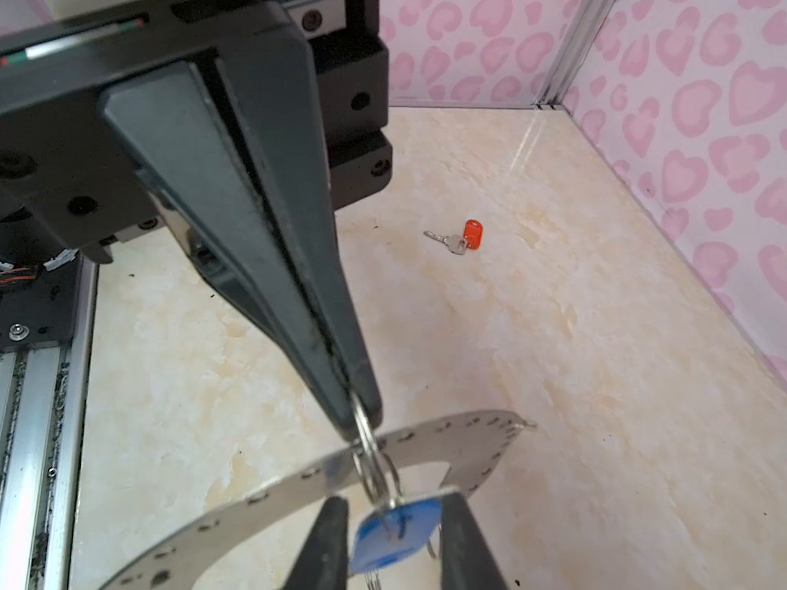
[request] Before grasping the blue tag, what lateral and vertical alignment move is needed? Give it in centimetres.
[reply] left: 0.1 cm and down: 1.6 cm
